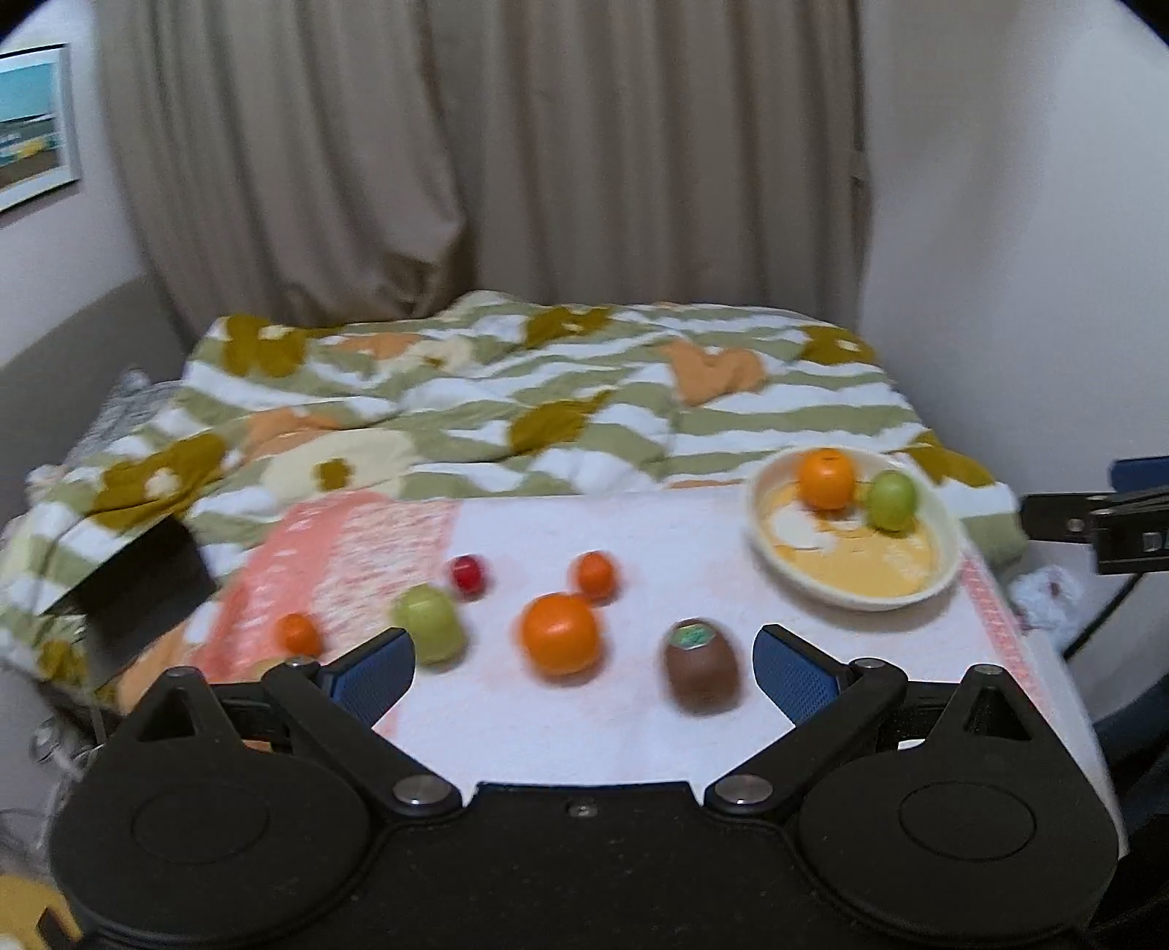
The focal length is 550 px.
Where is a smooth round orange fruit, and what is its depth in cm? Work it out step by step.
Location: (557, 625)
Edge pixels: (550, 594), (570, 673)
Span in pixels = sqrt((570 - 550)**2 + (673 - 594)**2) = 81 px
Actual span ~ 5.4 cm
Distance from the camera = focal length * actual span / span in pixels = 550 * 5.4 / 81 = 36.7 cm
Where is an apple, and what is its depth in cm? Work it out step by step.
Location: (424, 612)
Edge pixels: (408, 589), (452, 658)
Span in pixels = sqrt((452 - 408)**2 + (658 - 589)**2) = 82 px
Actual span ~ 5.6 cm
Distance from the camera = focal length * actual span / span in pixels = 550 * 5.6 / 82 = 37.6 cm
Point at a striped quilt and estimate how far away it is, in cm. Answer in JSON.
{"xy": [501, 394], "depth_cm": 105.2}
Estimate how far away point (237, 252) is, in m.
1.241
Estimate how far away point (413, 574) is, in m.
0.443
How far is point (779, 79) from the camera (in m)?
1.020
